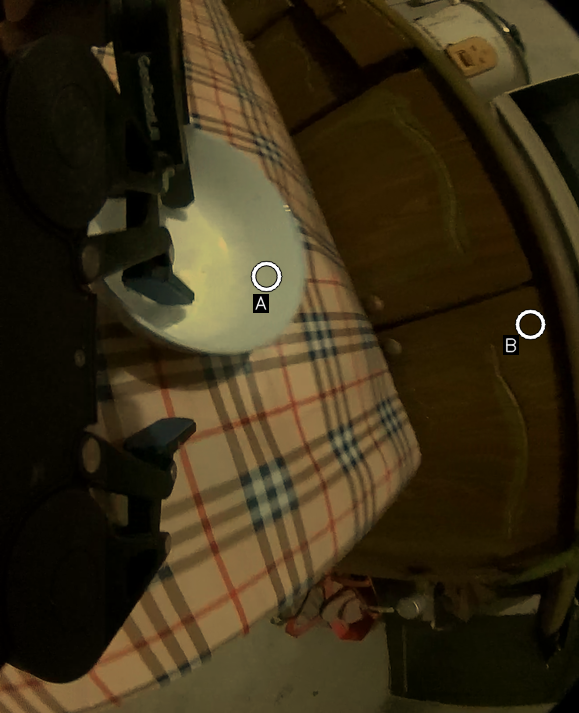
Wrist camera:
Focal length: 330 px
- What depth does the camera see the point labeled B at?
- 11.4 inches
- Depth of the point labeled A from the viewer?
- 7.3 inches
